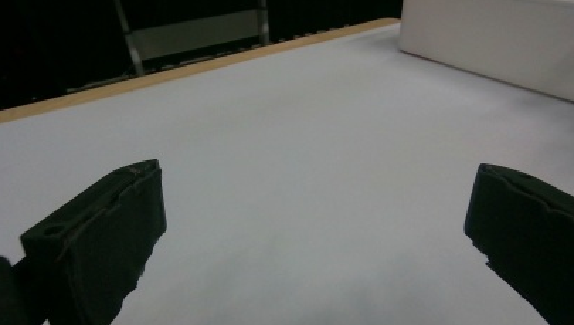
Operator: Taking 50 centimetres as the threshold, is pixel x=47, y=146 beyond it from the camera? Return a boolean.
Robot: False
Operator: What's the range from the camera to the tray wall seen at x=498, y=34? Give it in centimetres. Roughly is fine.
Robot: Looks like 36 centimetres.
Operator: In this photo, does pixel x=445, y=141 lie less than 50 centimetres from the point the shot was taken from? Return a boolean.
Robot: True
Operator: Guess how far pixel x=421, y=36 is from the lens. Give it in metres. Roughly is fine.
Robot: That's 0.43 metres.
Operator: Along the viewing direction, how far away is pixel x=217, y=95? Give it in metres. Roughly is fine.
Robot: I'd say 0.37 metres.
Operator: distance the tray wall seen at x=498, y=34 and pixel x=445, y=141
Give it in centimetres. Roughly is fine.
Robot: It's about 18 centimetres.
